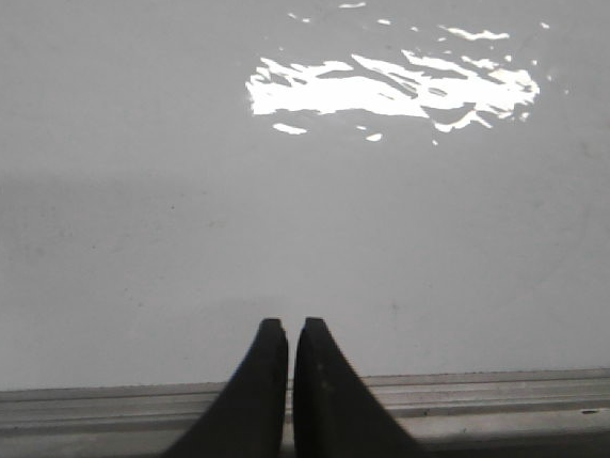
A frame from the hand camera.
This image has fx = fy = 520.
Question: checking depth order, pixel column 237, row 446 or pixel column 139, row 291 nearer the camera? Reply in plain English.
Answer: Pixel column 237, row 446 sits closer.

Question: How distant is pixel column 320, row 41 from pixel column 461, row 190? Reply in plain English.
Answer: roughly 0.069 meters

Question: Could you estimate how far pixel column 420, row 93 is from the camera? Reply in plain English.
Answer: Looks like 0.179 meters.

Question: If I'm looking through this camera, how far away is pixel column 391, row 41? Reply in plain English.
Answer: I'd say 0.181 meters.

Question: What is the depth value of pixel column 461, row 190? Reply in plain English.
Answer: Depth: 0.174 meters.

